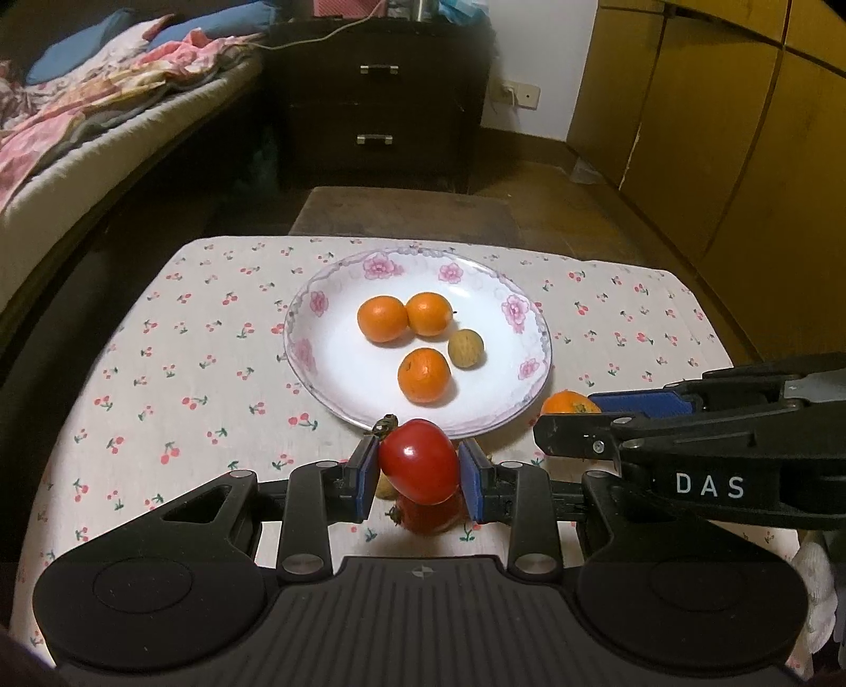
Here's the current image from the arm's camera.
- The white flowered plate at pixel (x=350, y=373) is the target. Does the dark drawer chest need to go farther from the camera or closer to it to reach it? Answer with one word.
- closer
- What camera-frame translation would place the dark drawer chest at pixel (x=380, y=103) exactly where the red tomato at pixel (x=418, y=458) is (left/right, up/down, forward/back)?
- 4.1 inches to the right; 26.6 inches down; 27.8 inches back
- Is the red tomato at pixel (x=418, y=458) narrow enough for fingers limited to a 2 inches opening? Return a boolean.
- true
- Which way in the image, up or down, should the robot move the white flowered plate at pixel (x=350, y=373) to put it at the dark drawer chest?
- up
